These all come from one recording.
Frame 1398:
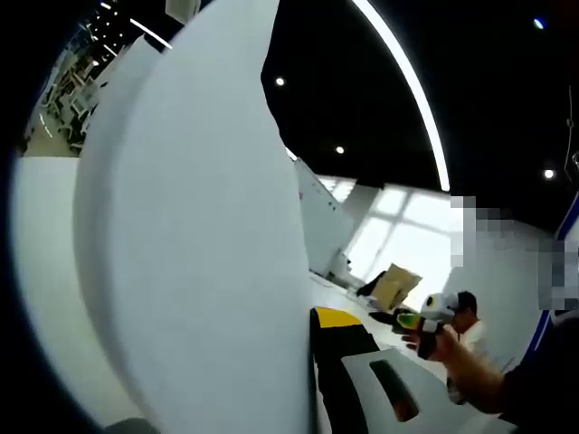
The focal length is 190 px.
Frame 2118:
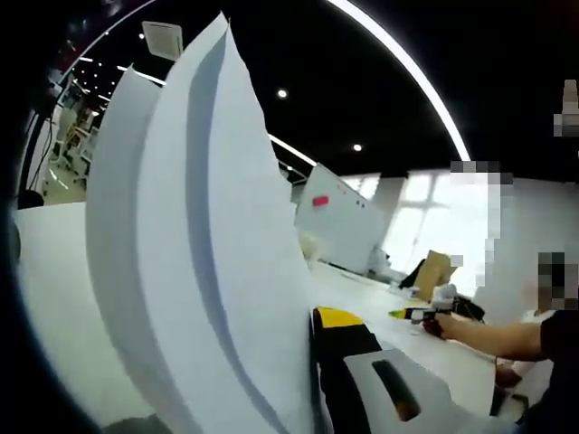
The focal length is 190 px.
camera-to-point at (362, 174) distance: 4.31 m.
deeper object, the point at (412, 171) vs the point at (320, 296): The point at (412, 171).
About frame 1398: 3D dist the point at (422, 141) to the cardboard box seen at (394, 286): 2.07 m.
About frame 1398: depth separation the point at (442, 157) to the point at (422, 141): 0.51 m.
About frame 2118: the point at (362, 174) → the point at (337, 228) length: 3.28 m.
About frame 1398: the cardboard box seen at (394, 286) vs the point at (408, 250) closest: The cardboard box seen at (394, 286).
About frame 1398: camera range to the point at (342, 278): 2.61 m.
